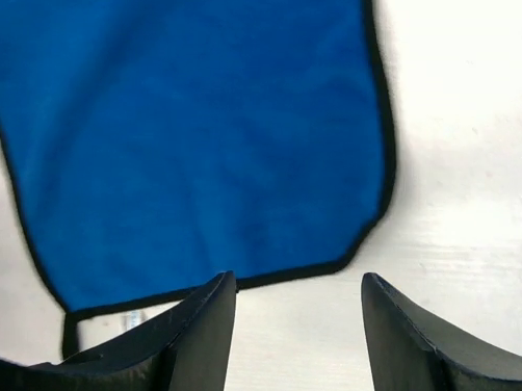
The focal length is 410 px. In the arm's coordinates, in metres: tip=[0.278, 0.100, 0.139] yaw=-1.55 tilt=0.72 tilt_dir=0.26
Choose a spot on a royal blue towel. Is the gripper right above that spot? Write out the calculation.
Royal blue towel: pixel (192, 132)
Going straight down, the gripper lands at: (339, 225)
Offset right in the picture: about -0.100 m
Offset up in the picture: about 0.062 m
Picture right, in the arm's axes = (cos(yaw), sin(yaw)) = (cos(-1.55), sin(-1.55)) = (0.021, -1.000)
Picture up, in the arm's axes = (-sin(yaw), cos(yaw)) = (1.000, 0.021)
Move = offset right * picture right + offset up * picture up = -0.100 * (0.021, -1.000) + 0.062 * (1.000, 0.021) = (0.060, 0.101) m
Goal = tip + move = (0.278, 0.100) + (0.060, 0.101) = (0.338, 0.201) m
Distance to move = sqrt(0.060^2 + 0.101^2) = 0.117 m
Lined up (within 0.02 m)? 0.117 >= 0.02, so no
